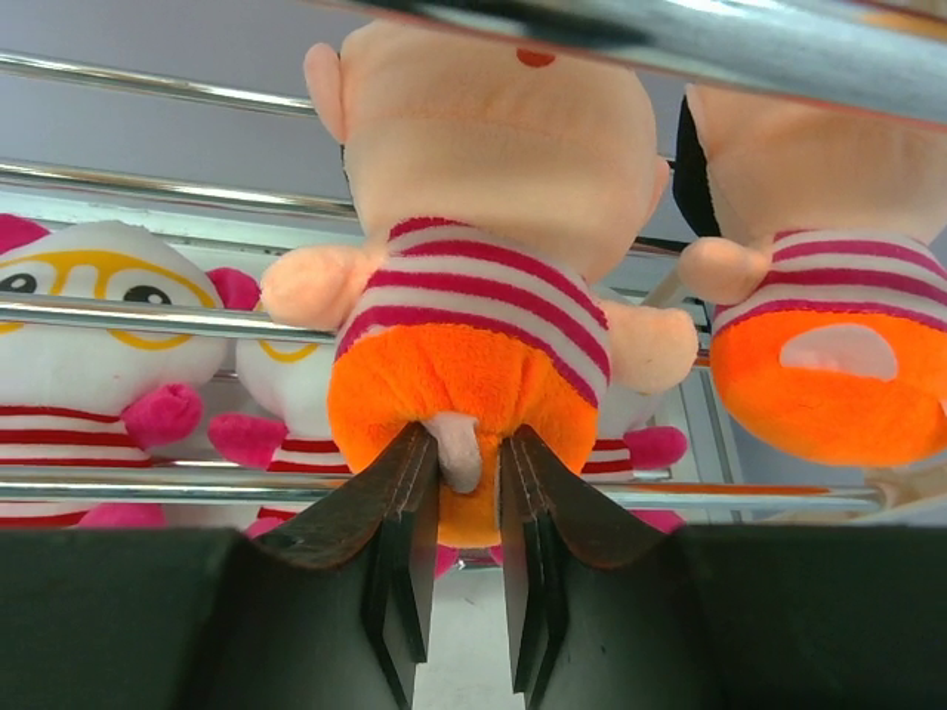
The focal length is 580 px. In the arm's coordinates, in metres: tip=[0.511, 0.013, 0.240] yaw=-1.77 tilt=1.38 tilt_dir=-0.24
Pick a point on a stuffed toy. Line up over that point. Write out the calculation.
Stuffed toy: pixel (91, 398)
Spot straight below the gripper: (459, 426)
Offset right in the picture ≈ -0.148 m
Offset up in the picture ≈ 0.056 m
Picture right, in the arm's axes = (cos(yaw), sin(yaw)) = (cos(-1.77), sin(-1.77)) = (-0.198, -0.980)
Picture up, in the arm's axes = (-sin(yaw), cos(yaw)) = (0.980, -0.198)
Move = offset right · picture right + offset up · picture up = -0.148 · (-0.198, -0.980) + 0.056 · (0.980, -0.198) = (0.084, 0.134) m
New position = tip + move = (0.511, 0.013) + (0.084, 0.134) = (0.595, 0.147) m
Distance to move = √(0.084² + 0.134²) = 0.158 m
Already lined up (within 0.02 m)? 0.158 ≥ 0.02, so no
